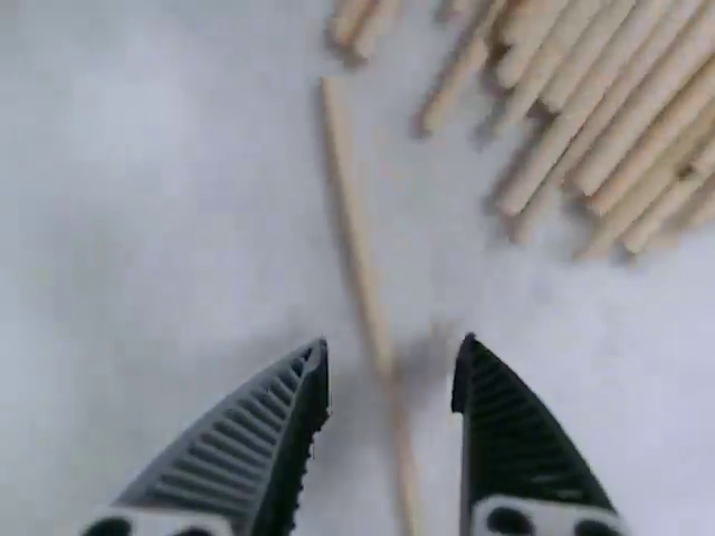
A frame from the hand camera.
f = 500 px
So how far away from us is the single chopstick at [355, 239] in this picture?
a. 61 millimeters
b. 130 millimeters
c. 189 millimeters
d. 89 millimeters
b. 130 millimeters

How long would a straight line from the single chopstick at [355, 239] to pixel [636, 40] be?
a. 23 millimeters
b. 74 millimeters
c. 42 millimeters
b. 74 millimeters

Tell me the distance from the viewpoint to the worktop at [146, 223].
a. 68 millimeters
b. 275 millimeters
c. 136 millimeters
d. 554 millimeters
c. 136 millimeters

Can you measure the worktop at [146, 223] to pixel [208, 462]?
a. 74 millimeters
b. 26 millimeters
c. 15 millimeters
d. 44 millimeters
a. 74 millimeters

